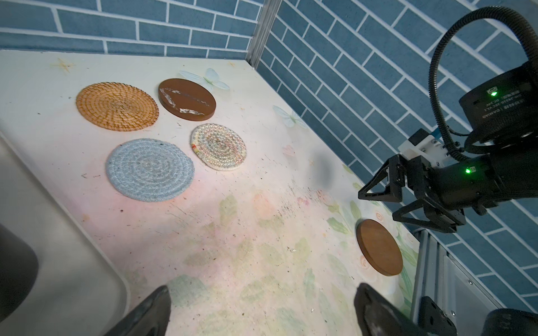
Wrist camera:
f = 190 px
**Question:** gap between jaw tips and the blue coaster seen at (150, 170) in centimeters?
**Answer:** The separation between the fingertips and the blue coaster measures 24.5cm.

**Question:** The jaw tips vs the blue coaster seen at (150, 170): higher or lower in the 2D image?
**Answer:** In the 2D image, the jaw tips appear lower than the blue coaster seen at (150, 170).

